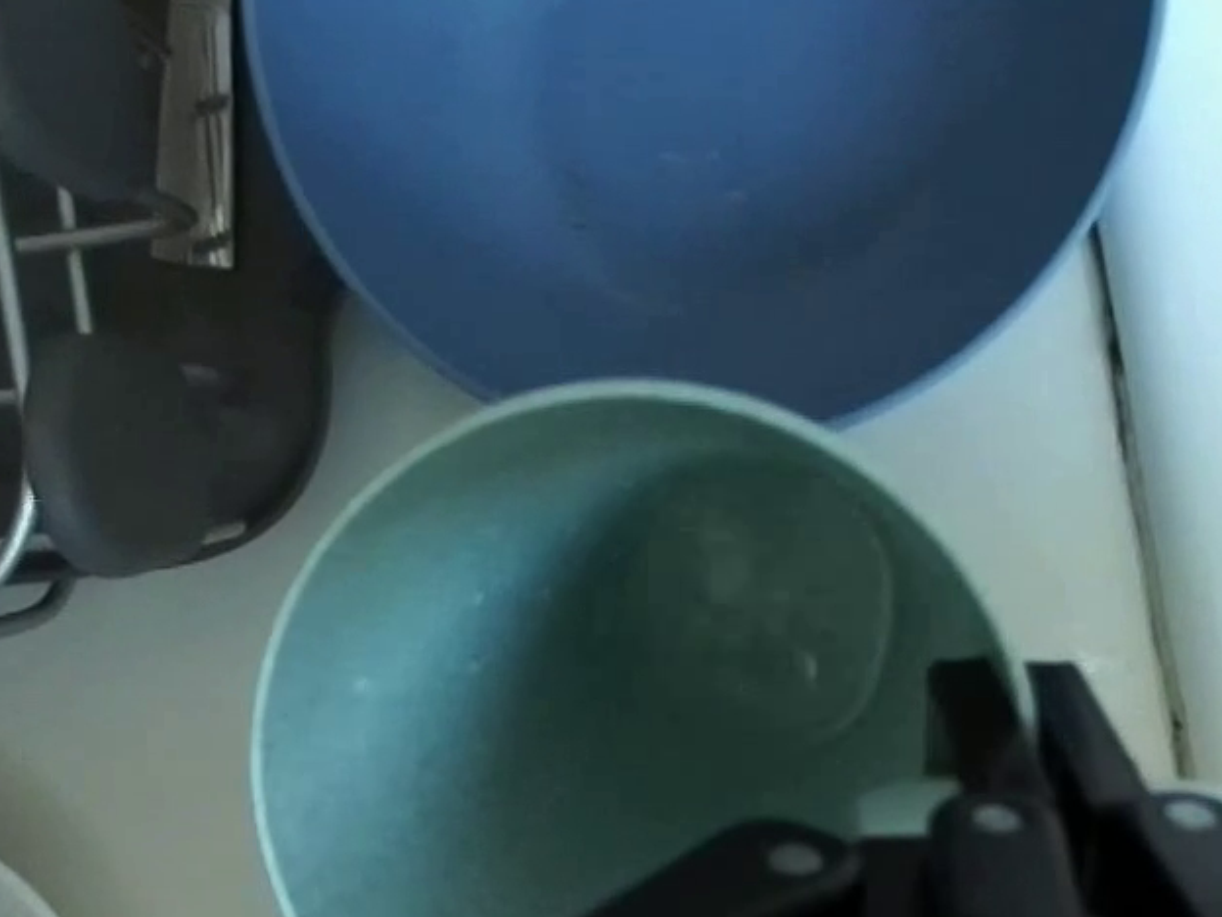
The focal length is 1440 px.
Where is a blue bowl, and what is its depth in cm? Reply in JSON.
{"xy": [694, 124], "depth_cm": 32.7}
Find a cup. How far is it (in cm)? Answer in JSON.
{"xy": [484, 673], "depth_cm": 22.0}
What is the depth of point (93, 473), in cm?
21.8
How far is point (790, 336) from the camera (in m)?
0.307
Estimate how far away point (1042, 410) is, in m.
0.323
